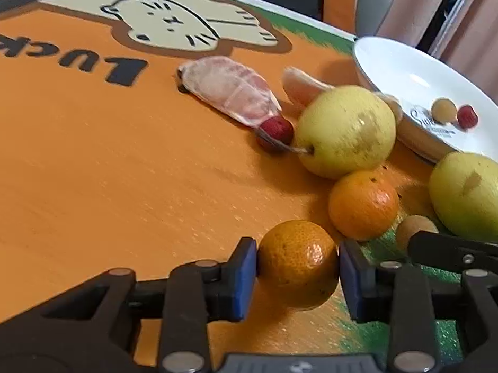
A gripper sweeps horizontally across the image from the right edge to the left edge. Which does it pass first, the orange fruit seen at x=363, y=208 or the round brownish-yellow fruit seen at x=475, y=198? the round brownish-yellow fruit
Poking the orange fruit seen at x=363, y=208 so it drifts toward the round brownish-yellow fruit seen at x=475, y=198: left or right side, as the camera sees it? left
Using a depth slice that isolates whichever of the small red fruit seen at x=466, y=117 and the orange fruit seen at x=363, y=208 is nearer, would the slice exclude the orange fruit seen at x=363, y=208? no
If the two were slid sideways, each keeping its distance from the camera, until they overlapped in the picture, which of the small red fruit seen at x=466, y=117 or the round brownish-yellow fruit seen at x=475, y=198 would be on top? the round brownish-yellow fruit
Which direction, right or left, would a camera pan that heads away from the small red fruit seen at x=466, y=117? left
